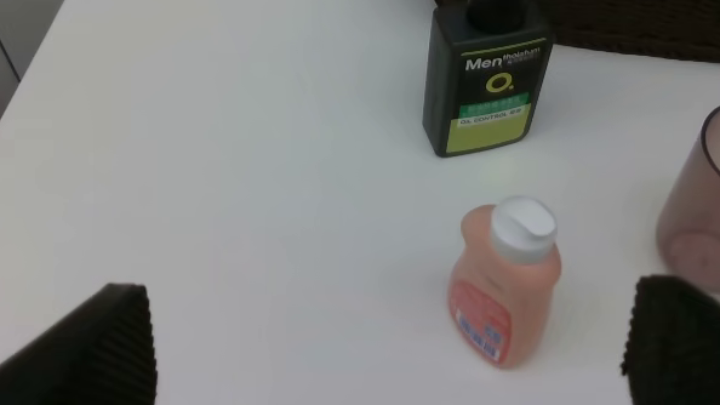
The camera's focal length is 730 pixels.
Input: Quick one: fingertip distance to the pink white-capped bottle at (503, 290)? Use centimetres. Format: JSON
Output: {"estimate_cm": 27.3}
